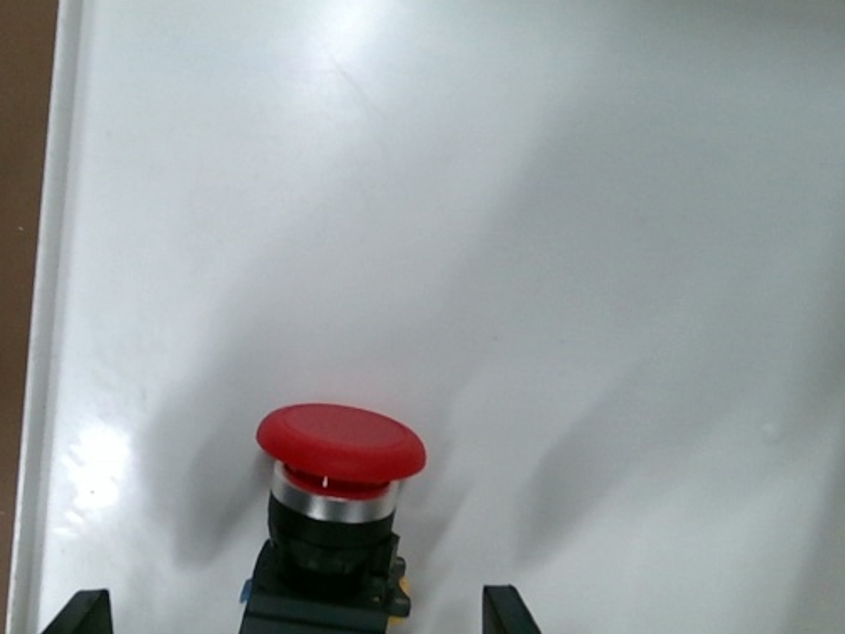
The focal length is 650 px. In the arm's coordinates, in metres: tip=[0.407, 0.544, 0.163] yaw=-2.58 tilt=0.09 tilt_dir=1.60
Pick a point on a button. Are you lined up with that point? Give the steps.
Button: at (323, 538)
Where the gripper would land: (308, 537)
Gap right in the picture ≈ 0.004 m
Gap up in the picture ≈ 0.000 m
Picture right, in the arm's axes = (cos(yaw), sin(yaw)) = (cos(-2.58), sin(-2.58)) = (-0.846, -0.533)
Picture up, in the arm's axes = (-sin(yaw), cos(yaw)) = (0.533, -0.846)
Move = gap right × picture right + gap up × picture up = 0.004 × (-0.846, -0.533) + 0.000 × (0.533, -0.846) = (-0.003, -0.002) m
Target = tip + move = (0.407, 0.544) + (-0.003, -0.002) = (0.404, 0.542) m
Distance to move = √((-0.003)² + (-0.002)²) = 0.004 m
Lined up (within 0.02 m)? 0.004 < 0.02, so yes
